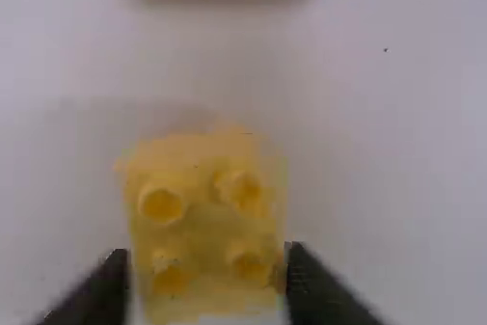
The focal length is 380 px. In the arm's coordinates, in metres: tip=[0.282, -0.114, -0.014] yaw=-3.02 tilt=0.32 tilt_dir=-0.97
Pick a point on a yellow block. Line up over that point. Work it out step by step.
Yellow block: at (203, 227)
Going straight down, the gripper lands at: (208, 265)
Gap right in the picture ≈ 0.001 m
Gap up in the picture ≈ 0.015 m
Picture right, in the arm's axes = (cos(yaw), sin(yaw)) = (cos(-3.02), sin(-3.02)) = (-0.993, -0.121)
Picture up, in the arm's axes = (-sin(yaw), cos(yaw)) = (0.121, -0.993)
Move = gap right · picture right + gap up · picture up = 0.001 · (-0.993, -0.121) + 0.015 · (0.121, -0.993) = (0.001, -0.015) m
Goal = tip + move = (0.282, -0.114) + (0.001, -0.015) = (0.283, -0.129) m
Distance to move = √(0.001² + (-0.015)²) = 0.015 m
Lined up before the move (within 0.02 m)? 0.015 < 0.02, so yes
